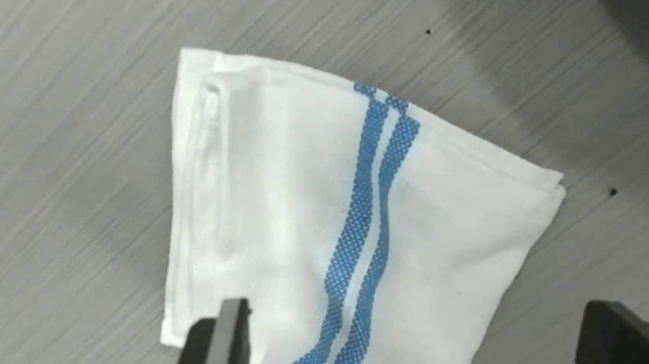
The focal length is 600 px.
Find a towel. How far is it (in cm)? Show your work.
Location: (306, 226)
Edges: (173, 178), (488, 325)
Size in the image = √((488 - 173)² + (325 - 178)²) = 348 px
True size ≈ 15.5 cm
Depth = focal length · true size / size in the image = 600 · 15.5 / 348 = 26.7 cm
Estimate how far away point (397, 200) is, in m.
0.248
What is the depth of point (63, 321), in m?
0.295
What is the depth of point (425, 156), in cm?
24.1
